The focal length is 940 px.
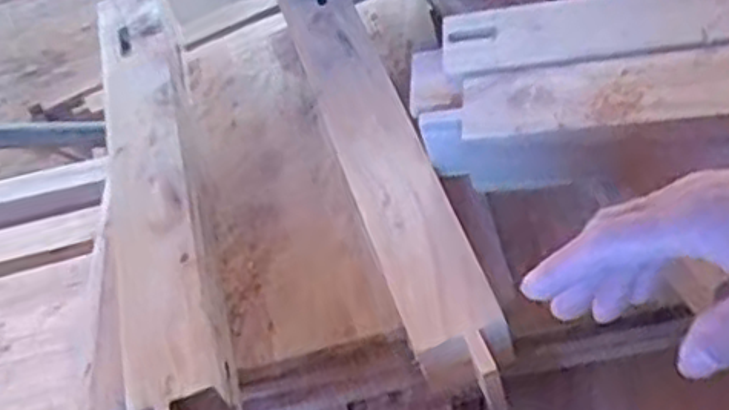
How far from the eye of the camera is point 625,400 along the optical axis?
712mm

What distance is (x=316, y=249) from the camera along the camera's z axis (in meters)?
0.711

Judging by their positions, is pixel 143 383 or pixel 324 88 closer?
pixel 143 383

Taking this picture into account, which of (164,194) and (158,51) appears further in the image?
(158,51)

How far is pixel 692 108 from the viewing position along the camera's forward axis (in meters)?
0.569

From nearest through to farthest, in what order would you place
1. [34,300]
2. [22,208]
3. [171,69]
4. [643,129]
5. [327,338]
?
[643,129] < [327,338] < [171,69] < [34,300] < [22,208]

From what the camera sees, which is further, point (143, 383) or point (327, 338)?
point (327, 338)

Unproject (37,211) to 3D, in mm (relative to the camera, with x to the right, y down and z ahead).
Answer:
(-400, 7, 1160)

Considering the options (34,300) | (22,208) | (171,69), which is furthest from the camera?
(22,208)

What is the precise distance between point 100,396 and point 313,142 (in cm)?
25.9

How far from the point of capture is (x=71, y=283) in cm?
99.2

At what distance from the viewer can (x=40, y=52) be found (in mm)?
1849

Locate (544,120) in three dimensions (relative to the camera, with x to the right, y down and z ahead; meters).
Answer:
(0.115, -0.054, 0.597)

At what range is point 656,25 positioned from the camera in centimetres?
61.5

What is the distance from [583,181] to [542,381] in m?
0.179

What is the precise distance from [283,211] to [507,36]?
225 mm

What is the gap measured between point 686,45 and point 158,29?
17.22 inches

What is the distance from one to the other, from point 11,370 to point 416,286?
1.736 feet

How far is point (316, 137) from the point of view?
77.6 cm

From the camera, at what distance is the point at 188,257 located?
659mm

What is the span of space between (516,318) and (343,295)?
0.417 ft

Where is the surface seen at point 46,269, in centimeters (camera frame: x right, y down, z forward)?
(-34.1, 6.9, 102.0)

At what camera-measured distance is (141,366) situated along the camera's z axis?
0.591 m
